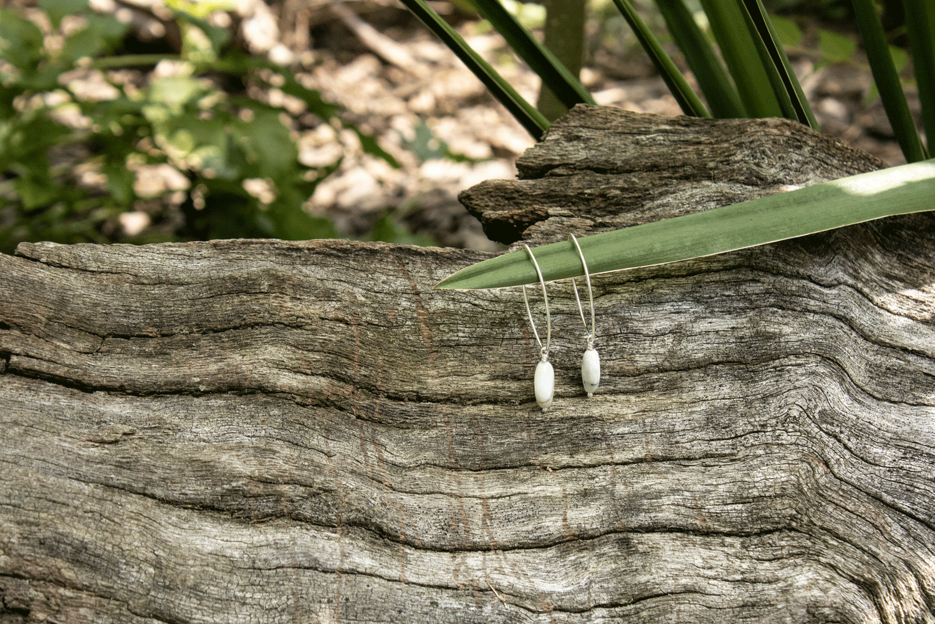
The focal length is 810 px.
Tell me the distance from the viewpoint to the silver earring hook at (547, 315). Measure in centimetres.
23.8 centimetres
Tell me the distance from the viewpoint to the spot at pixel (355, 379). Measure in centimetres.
23.3 centimetres
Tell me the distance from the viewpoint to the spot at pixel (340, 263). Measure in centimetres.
24.9 centimetres
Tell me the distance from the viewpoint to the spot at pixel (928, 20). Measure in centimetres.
26.3 centimetres
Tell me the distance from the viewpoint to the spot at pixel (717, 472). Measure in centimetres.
22.4 centimetres
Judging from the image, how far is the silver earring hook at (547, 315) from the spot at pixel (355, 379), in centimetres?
5.9 centimetres
